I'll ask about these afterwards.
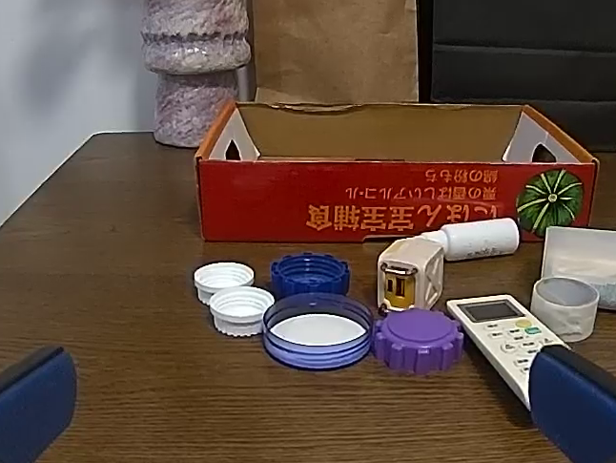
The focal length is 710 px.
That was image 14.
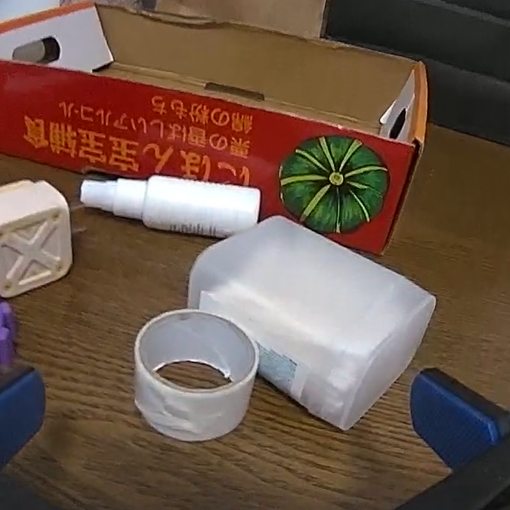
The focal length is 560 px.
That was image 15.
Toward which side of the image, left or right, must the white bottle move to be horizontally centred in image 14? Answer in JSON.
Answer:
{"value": "left"}
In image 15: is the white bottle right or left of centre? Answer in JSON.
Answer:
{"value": "left"}
